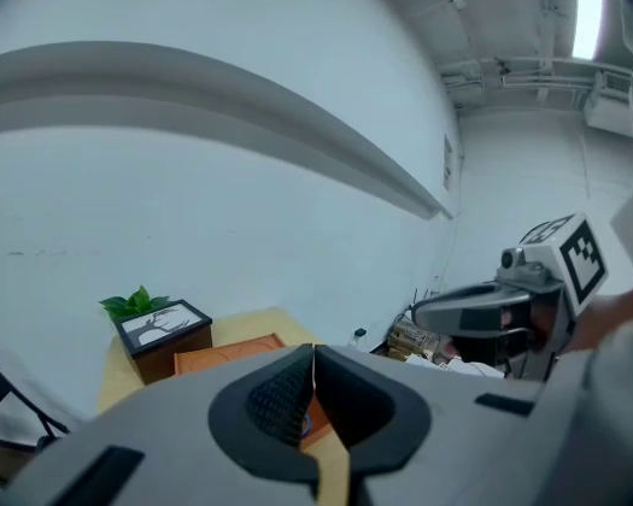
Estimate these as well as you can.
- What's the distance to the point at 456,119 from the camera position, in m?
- 1.893 m
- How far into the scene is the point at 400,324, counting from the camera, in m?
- 1.583 m
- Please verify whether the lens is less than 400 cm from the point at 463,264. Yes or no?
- yes
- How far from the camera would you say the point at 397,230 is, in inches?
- 52.5 in
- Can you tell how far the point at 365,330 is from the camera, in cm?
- 124.1 cm
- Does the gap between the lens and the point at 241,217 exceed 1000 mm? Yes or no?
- no
